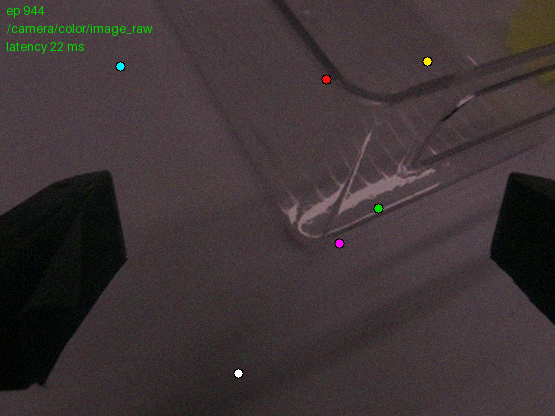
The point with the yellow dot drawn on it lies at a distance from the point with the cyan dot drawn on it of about 16.6 cm.
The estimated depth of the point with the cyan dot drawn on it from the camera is 18.3 cm.
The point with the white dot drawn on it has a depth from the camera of 12.0 cm.
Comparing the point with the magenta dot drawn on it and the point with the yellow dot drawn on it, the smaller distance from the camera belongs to the point with the magenta dot drawn on it.
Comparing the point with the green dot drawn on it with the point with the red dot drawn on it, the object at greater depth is the point with the red dot drawn on it.
